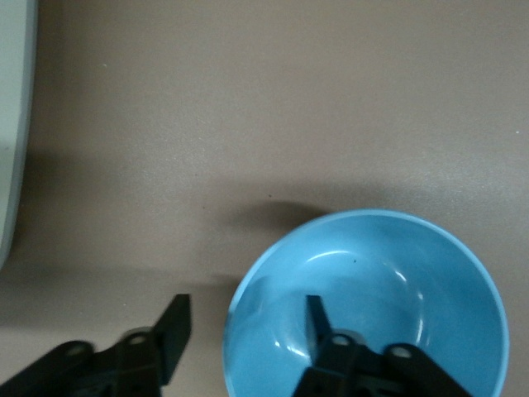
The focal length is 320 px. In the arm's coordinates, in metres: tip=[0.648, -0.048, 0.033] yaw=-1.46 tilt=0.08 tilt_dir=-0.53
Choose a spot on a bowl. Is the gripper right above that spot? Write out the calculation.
Bowl: pixel (388, 297)
Going straight down, the gripper lands at: (247, 322)
Offset right in the picture ≈ 0.087 m
Offset up in the picture ≈ 0.001 m
Picture right, in the arm's axes = (cos(yaw), sin(yaw)) = (cos(-1.46), sin(-1.46)) = (0.111, -0.994)
Picture up, in the arm's axes = (-sin(yaw), cos(yaw)) = (0.994, 0.111)
Move = offset right × picture right + offset up × picture up = 0.087 × (0.111, -0.994) + 0.001 × (0.994, 0.111) = (0.011, -0.086) m
New position = tip + move = (0.648, -0.048) + (0.011, -0.086) = (0.659, -0.134) m
Length of the move = √(0.011² + (-0.086)²) = 0.087 m
Lined up (within 0.02 m)? 0.087 ≥ 0.02, so no
